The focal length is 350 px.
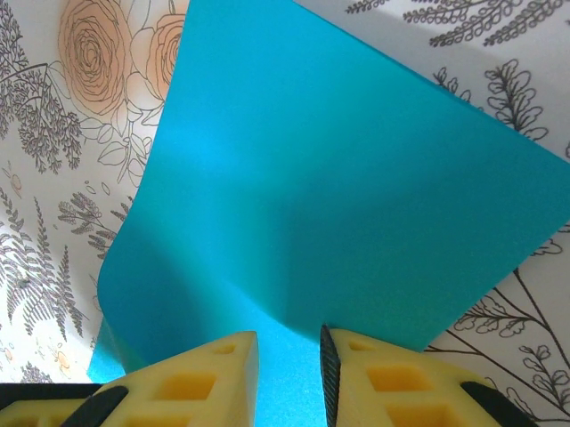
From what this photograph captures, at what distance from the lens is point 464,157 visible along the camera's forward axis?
6.6cm

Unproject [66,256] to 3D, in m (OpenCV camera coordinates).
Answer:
(-0.103, 0.020, 0.161)

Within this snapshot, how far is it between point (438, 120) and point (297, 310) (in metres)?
0.059

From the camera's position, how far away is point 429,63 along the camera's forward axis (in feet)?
0.222

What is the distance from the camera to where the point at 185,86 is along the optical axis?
0.096 metres

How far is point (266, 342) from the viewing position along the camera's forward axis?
105mm

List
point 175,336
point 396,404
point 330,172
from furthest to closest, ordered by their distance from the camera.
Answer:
1. point 175,336
2. point 330,172
3. point 396,404

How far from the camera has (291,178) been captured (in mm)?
85

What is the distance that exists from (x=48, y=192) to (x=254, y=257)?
114 mm

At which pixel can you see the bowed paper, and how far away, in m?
(339, 205), 0.081 m

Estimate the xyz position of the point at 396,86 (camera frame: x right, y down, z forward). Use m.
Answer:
(0.022, -0.025, 0.069)

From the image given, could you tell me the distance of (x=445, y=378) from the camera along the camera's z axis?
6.4 centimetres

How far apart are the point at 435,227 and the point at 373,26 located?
0.043 meters

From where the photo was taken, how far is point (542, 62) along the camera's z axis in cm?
5.9

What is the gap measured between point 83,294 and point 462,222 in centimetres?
16.4

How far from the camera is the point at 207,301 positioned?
11.3 cm

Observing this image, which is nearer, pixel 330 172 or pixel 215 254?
pixel 330 172

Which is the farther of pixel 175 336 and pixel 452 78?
pixel 175 336
